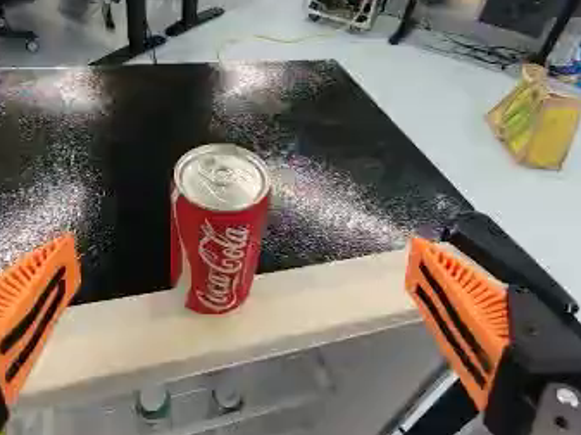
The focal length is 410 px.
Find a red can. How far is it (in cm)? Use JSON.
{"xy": [219, 180], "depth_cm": 23.9}
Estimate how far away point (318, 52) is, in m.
2.623
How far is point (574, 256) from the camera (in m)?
1.475
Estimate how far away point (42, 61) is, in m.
2.096
